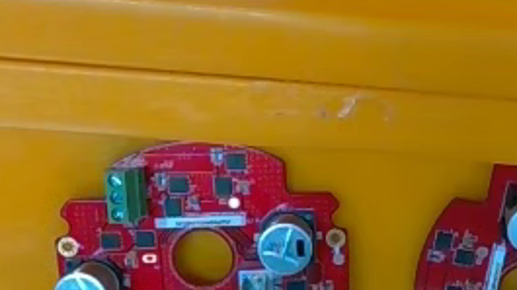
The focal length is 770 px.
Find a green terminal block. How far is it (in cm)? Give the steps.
Location: (125, 197)
Endpoints: (124, 169), (128, 223)
Size in the image = √((128 - 124)² + (223 - 169)²) = 54 px
Real size ≈ 1.7 cm
Distance from the camera = focal length · real size / size in the image = 770 · 1.7 / 54 = 24.2 cm
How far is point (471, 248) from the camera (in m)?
0.250
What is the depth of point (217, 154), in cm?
23.7
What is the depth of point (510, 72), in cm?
16.8
